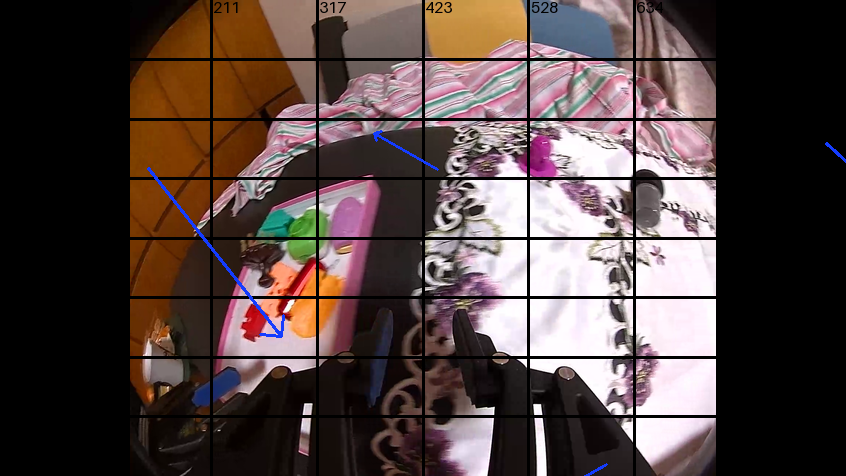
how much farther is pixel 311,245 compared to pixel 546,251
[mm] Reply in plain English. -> The distance from the camera to pixel 311,245 exceeds that to pixel 546,251 by 32mm.
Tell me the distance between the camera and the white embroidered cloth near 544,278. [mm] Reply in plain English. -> The z-distance from the camera to the white embroidered cloth near 544,278 is 173mm.
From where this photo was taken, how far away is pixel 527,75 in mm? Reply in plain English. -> Pixel 527,75 is at a depth of 392mm.
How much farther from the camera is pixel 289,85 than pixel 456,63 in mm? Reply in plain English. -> Relative to the camera, pixel 289,85 is deeper than pixel 456,63 by 278mm.
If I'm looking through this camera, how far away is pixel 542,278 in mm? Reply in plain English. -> Seen from the camera, pixel 542,278 lies at a depth of 173mm.
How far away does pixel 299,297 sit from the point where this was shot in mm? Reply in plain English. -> From where the picture was taken, pixel 299,297 is about 189mm away.
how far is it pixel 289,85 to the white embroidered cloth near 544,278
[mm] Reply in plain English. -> A string stretched from pixel 289,85 to the white embroidered cloth near 544,278 would measure 1497mm.
